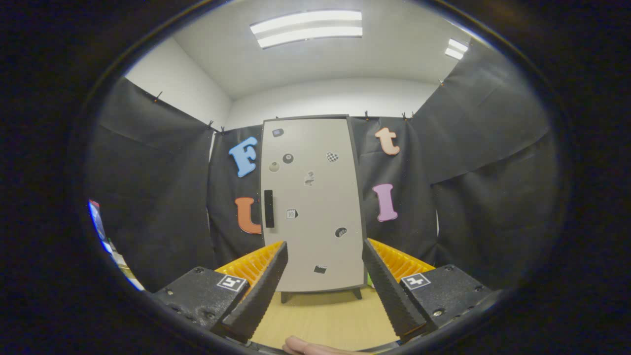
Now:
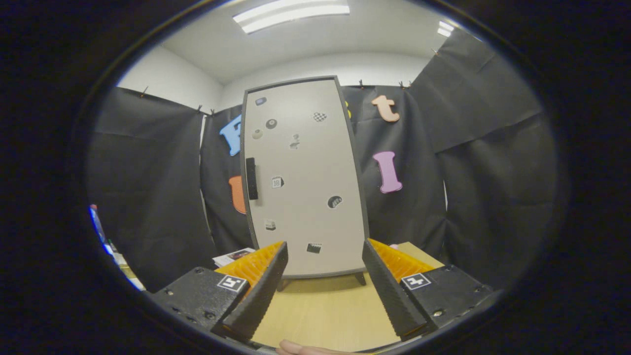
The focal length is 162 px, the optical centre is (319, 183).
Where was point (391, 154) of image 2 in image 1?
[389, 186]
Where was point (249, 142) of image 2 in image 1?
[266, 173]
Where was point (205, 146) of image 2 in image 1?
[213, 163]
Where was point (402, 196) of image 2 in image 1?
[397, 223]
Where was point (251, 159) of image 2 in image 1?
[270, 192]
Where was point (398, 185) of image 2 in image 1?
[394, 215]
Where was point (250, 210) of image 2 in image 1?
[264, 236]
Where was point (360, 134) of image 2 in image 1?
[362, 167]
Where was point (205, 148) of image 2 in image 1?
[213, 165]
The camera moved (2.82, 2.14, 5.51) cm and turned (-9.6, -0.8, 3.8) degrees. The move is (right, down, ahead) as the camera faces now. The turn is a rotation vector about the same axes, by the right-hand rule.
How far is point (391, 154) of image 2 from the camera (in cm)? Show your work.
Match in image 1: (389, 186)
Lens distortion: too large to triangulate
Estimated depth ~ 82.1 cm
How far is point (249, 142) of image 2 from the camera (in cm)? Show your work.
Match in image 1: (266, 173)
Lens distortion: too large to triangulate
Estimated depth ~ 32.4 cm
